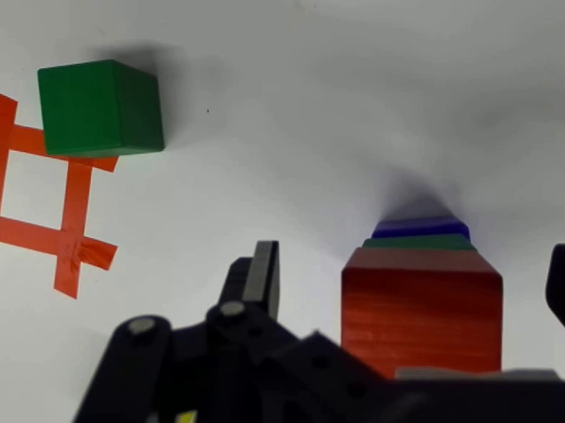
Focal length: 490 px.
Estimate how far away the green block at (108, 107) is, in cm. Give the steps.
Actual span ≈ 6.7 cm
Edges: (42, 115), (159, 102)
Span in the image = √((159 - 42)² + (115 - 102)²) = 118 px
Depth = focal length · actual span / span in the image = 490 · 6.7 / 118 = 27.8 cm
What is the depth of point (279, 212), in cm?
31.6
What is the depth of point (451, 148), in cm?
29.6
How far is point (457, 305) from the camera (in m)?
0.155
